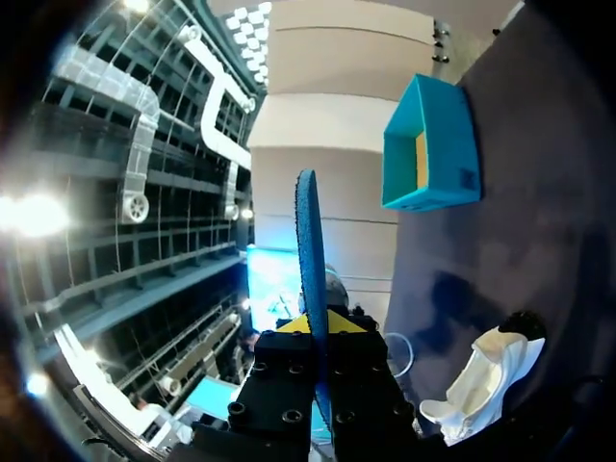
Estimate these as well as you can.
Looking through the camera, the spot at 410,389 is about 0.5 m away.
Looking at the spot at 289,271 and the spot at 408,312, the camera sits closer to the spot at 408,312.
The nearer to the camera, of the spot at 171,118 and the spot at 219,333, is the spot at 171,118.
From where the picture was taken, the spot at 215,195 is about 5.9 m away.
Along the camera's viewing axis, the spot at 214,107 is 3.8 m out.
